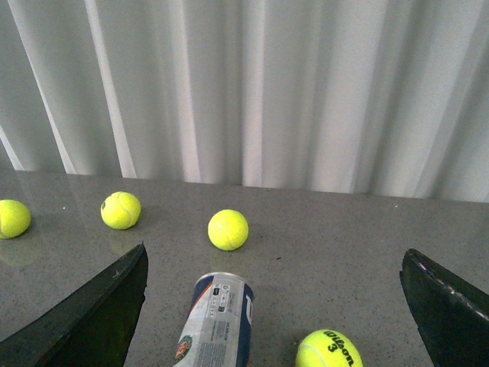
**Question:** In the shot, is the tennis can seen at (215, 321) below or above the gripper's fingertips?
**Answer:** below

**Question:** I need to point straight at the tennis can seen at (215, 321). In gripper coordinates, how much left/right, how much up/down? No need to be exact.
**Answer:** 2 inches left, then 8 inches down

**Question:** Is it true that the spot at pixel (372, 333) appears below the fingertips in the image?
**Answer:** yes

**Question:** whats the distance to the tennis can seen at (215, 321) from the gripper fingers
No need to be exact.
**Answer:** 10 inches

